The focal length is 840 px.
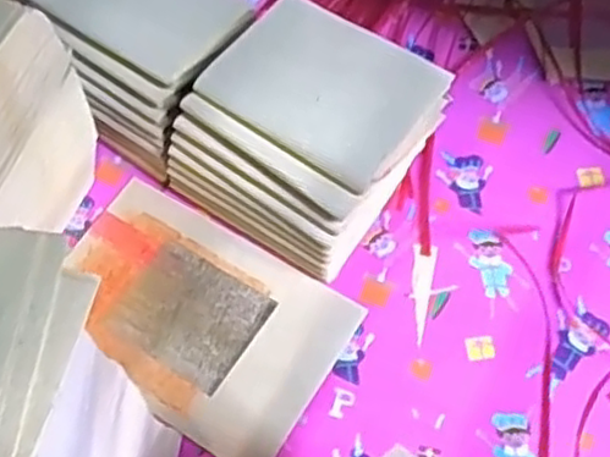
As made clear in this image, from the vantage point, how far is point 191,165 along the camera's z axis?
648mm

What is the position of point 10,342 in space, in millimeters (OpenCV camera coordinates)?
(-124, 48, 352)

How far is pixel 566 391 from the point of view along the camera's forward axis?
62.9 cm

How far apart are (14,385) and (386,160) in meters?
0.328

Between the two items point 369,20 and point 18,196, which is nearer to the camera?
point 18,196

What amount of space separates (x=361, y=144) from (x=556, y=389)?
23.6cm

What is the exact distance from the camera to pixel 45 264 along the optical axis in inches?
14.41

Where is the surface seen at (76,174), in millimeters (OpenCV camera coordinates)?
(-167, -40, 611)

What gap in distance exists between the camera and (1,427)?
1.109 ft

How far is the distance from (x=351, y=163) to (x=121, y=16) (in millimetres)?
265

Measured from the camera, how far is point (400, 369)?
0.631 m

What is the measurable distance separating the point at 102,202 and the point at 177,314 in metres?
0.122

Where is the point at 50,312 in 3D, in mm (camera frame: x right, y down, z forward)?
(-108, 36, 358)

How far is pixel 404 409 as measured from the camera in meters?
0.617

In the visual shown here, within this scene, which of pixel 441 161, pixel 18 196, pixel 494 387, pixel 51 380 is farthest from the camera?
pixel 441 161

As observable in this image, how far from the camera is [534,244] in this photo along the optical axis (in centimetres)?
67.3

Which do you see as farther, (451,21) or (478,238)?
(451,21)

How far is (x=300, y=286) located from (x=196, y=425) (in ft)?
0.437

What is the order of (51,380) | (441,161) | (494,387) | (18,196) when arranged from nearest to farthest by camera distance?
(51,380)
(18,196)
(494,387)
(441,161)

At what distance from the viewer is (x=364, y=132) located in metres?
0.596

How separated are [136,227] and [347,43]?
0.225 m

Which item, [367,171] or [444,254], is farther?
[444,254]

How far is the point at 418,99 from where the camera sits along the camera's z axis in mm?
609
